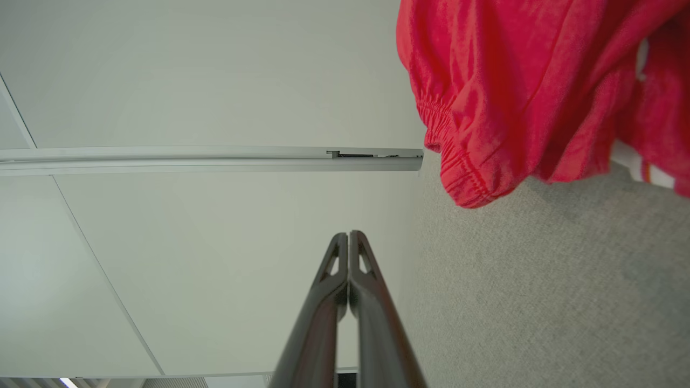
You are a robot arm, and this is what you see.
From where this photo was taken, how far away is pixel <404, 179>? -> Around 29.4 inches.
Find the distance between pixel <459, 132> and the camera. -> Around 5.5 inches.
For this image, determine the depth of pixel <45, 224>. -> Around 29.9 inches.
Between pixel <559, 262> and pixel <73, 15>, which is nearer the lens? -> Pixel <559, 262>.
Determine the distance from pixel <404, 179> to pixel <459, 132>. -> Around 24.2 inches.
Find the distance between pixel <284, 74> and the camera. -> Around 24.6 inches.
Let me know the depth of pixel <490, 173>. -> Around 4.8 inches.
